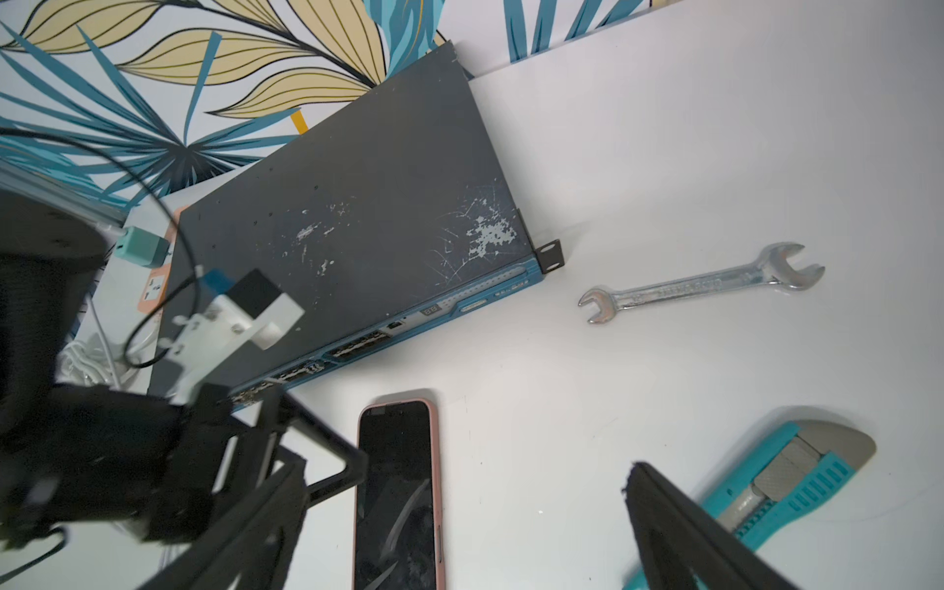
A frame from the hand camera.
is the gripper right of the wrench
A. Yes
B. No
B.
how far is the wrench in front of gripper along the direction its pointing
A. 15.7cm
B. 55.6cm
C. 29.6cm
A.
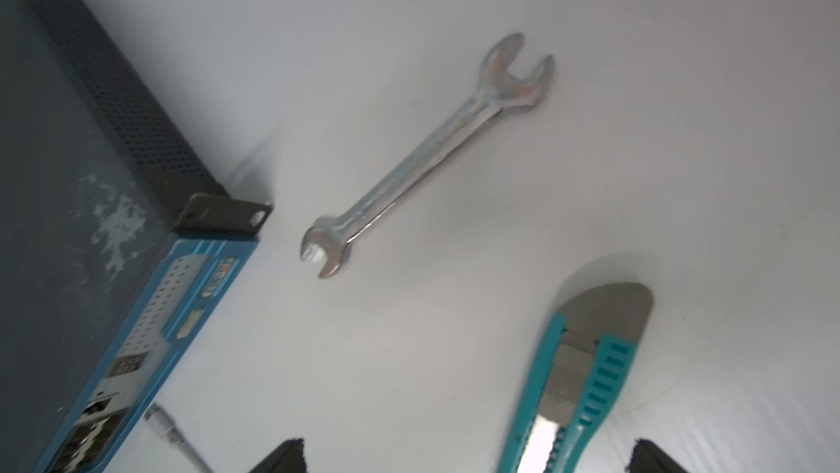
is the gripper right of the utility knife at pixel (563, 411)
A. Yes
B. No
B.
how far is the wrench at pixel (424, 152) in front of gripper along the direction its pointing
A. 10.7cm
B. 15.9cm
A.
